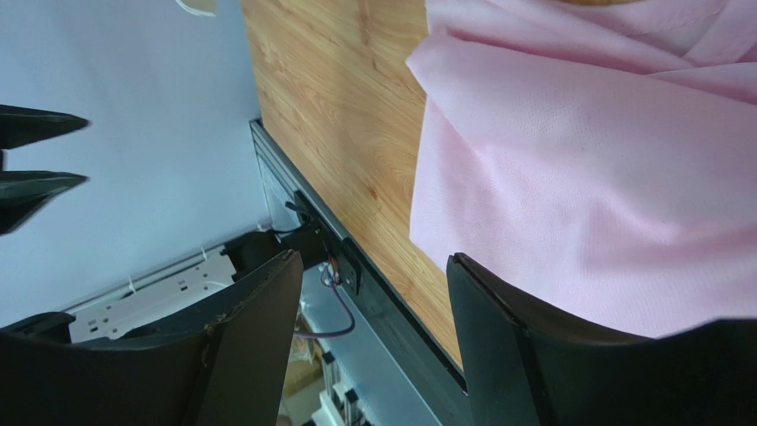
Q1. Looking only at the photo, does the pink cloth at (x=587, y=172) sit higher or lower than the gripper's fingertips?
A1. Higher.

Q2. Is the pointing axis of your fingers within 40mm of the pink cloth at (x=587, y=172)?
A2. no

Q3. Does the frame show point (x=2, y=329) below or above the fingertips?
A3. Below.

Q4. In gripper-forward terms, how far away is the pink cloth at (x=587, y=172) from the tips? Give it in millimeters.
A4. Approx. 35mm.

